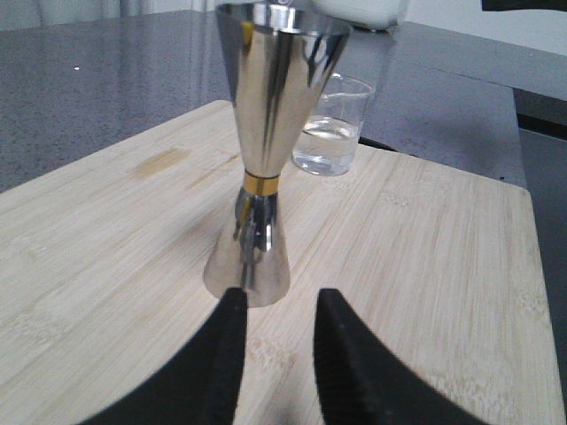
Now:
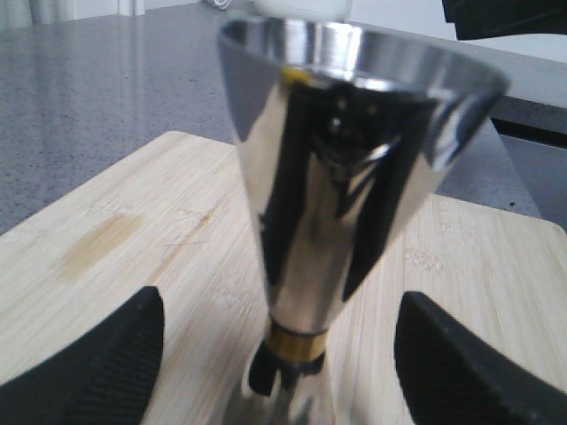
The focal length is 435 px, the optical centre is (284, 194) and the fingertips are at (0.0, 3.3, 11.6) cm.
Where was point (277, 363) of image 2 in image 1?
[246, 195]
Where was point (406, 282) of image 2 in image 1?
[374, 209]
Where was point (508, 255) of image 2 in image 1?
[468, 203]
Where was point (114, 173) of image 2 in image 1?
[174, 123]
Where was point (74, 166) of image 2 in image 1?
[146, 120]
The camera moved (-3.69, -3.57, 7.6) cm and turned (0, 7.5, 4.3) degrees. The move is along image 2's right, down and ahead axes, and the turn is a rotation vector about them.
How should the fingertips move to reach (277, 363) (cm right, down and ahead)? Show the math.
Same point in image 1: (246, 195)
Lens distortion: small
With the camera's turn undone = (246, 195) rotated by (0, -7.5, -4.3) degrees = (188, 200)
Disparity in y = 200 − 363 = -163 px
Pixels from centre = 200 − 194 = 6 px
Depth = (focal length × move down − pixels from centre × move ahead) / disparity = (435 × (-3.57) − 6 × 7.6) / (-163) = (-1552.95 − 45.6) / (-163) = -1598.55 / (-163) = 9.8 cm
Right of the camera = (x − centre x) × depth / focal length = (277 − 284) × 9.8 / 435 = -0.2 cm
Down from the camera = (y − centre y) × depth / focal length = (363 − 194) × 9.8 / 435 = 3.8 cm
From the fingertips = (right, down, depth) − fingertips = (-0.2, 3.8, 9.8) − (0.0, 3.3, 11.6) = (-0.2, 0.5, -1.8) cm
Between the fingers? yes
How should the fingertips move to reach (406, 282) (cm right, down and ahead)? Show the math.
Same point in image 1: (374, 209)
Lens distortion: small
With the camera's turn undone = (374, 209) rotated by (0, -7.5, -4.3) degrees = (317, 204)
Disparity in x = 317 − 406 = -89 px
Pixels from centre = 317 − 284 = 33 px
Depth = (focal length × move right − pixels from centre × move ahead) / disparity = (435 × (-3.69) − 33 × 7.6) / (-89) = (-1605.15 − 250.8) / (-89) = -1855.95 / (-89) = 20.9 cm
Right of the camera = (x − centre x) × depth / focal length = (406 − 284) × 20.9 / 435 = 5.9 cm
Down from the camera = (y − centre y) × depth / focal length = (282 − 194) × 20.9 / 435 = 4.2 cm
From the fingertips = (right, down, depth) − fingertips = (5.9, 4.2, 20.9) − (0.0, 3.3, 11.6) = (5.9, 0.9, 9.3) cm
Between the fingers? no
